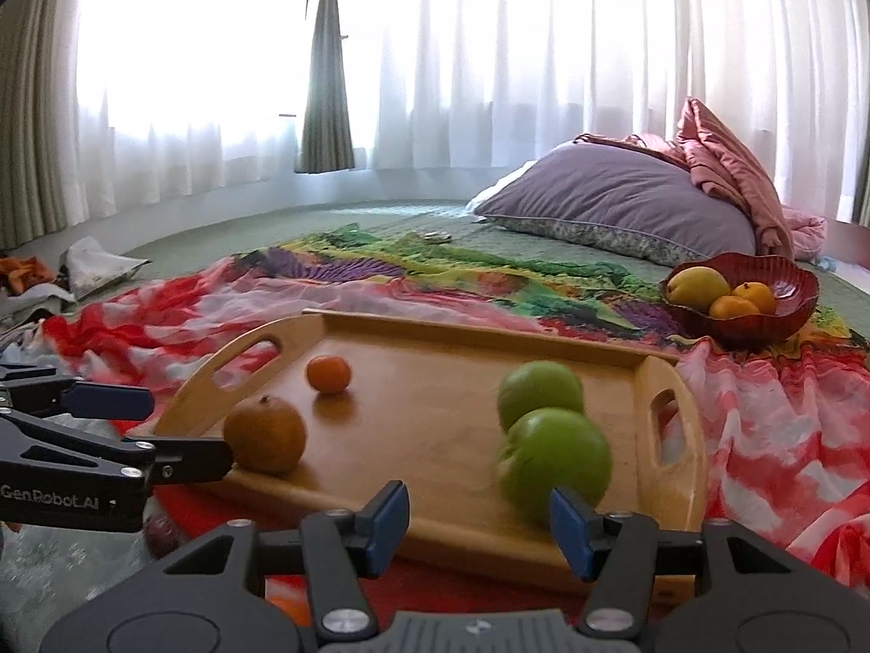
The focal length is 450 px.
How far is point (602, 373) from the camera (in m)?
0.39
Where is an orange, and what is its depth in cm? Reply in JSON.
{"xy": [328, 374], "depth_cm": 32.7}
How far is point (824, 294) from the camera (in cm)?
74.1
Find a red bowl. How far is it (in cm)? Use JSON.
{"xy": [793, 286], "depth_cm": 47.7}
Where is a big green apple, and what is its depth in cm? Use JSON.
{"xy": [551, 448], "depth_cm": 20.9}
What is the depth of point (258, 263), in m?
0.64
